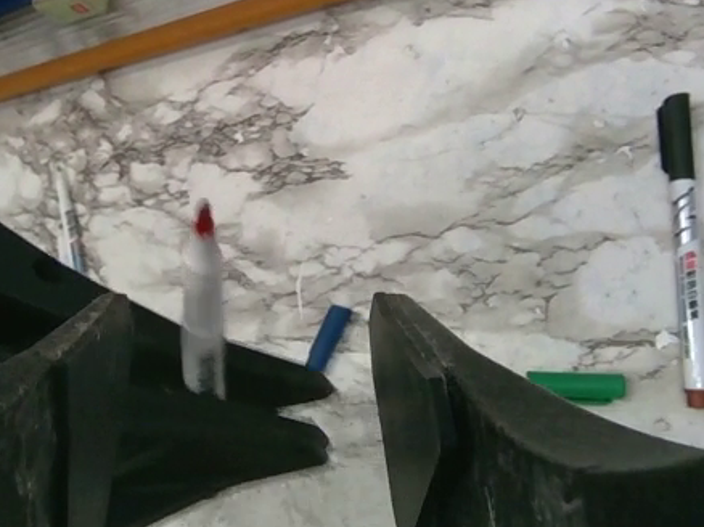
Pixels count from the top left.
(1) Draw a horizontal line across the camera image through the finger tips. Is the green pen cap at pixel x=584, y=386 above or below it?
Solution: Below
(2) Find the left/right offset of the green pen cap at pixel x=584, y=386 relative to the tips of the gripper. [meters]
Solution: Right 0.14 meters
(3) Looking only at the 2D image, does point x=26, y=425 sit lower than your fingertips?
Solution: Yes
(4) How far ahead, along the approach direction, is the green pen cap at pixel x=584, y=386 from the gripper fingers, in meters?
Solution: 0.06 meters
